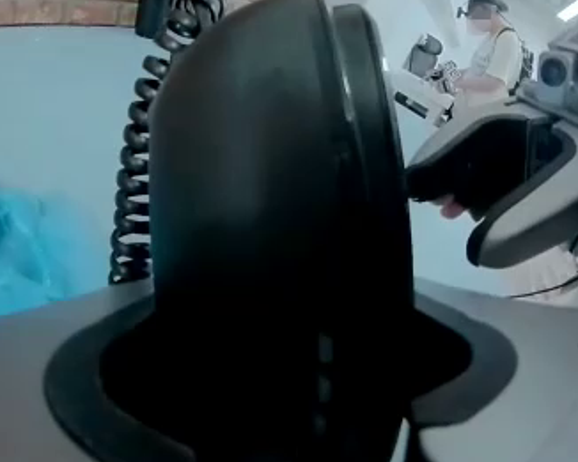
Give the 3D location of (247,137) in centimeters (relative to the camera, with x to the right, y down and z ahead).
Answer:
(-1.0, -2.3, 6.3)

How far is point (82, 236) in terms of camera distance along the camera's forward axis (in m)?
0.153

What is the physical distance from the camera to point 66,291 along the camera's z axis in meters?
0.126

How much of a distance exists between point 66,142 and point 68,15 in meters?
0.386

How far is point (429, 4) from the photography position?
1.485 m

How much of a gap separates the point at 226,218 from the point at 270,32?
0.050 m

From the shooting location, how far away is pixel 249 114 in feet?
0.200

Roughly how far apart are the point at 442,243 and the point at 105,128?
1.270ft

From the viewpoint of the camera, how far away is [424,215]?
0.328 meters

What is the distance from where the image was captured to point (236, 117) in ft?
0.203

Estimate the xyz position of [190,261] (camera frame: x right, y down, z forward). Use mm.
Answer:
(-28, 9, 76)

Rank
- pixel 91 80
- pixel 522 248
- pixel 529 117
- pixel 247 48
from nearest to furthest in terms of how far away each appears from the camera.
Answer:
pixel 247 48, pixel 522 248, pixel 529 117, pixel 91 80

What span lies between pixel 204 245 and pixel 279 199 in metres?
0.025

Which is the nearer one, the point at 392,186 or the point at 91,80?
the point at 392,186

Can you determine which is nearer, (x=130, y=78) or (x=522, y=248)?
(x=522, y=248)

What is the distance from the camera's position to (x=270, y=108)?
60 millimetres

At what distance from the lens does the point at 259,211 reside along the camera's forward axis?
0.068 m
